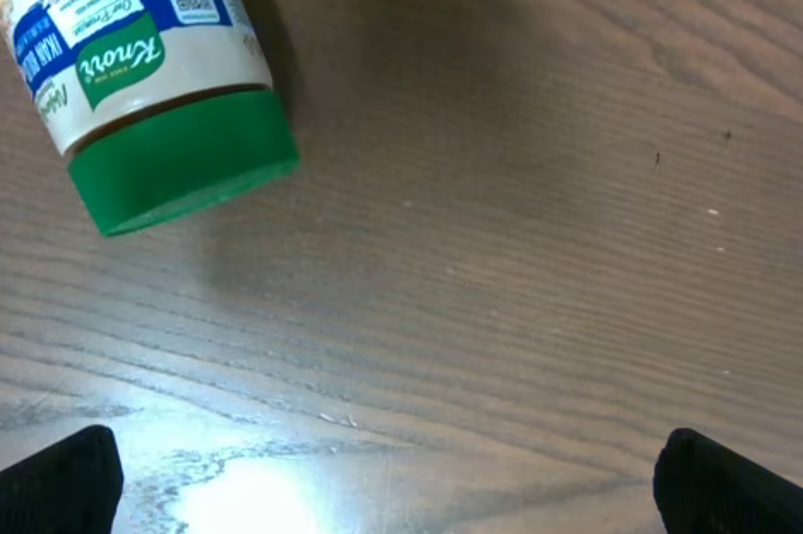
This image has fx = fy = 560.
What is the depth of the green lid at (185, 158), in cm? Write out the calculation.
Physical size ~ 6.2 cm
Opposite edges: (80, 194), (287, 125)
Size in pixels = sqrt((287 - 80)**2 + (194 - 125)**2) = 218 px
Distance = focal length * physical size / size in pixels = 560 * 6.2 / 218 = 15.9 cm
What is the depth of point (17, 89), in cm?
19.4
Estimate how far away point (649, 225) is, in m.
0.250
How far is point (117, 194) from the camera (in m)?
0.150
